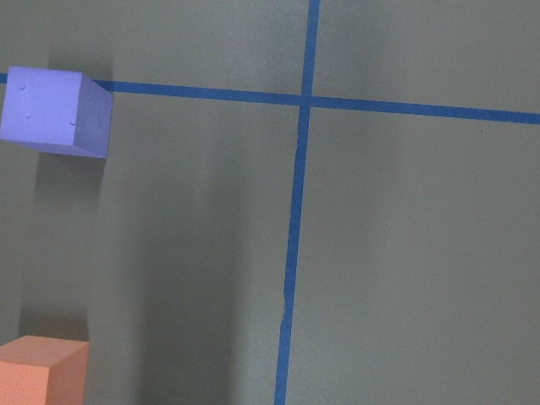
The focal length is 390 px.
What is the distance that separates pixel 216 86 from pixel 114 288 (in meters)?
0.21

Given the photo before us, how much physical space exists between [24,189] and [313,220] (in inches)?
10.77

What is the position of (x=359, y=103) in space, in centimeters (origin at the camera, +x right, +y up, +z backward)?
(8.3, 9.2, -36.5)

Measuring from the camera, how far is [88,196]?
36.6 cm

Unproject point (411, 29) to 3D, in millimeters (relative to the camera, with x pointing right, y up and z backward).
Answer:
(133, 163, -368)

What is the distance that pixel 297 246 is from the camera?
1.177 feet

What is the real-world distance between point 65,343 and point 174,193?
16.5 centimetres

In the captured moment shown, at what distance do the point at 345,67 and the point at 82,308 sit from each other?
0.33 metres

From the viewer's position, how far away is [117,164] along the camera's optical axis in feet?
1.20

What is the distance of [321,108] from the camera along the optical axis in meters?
0.36

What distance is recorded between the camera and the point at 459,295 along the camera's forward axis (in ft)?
1.16

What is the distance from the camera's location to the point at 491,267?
35.4cm

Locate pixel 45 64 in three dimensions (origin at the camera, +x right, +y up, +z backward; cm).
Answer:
(-21.7, 13.2, -37.3)

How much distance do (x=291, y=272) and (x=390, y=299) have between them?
93 mm

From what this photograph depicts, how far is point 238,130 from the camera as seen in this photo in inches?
14.41

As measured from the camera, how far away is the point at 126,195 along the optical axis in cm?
36.5

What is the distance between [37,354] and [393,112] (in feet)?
1.23

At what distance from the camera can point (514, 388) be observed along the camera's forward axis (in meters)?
0.35
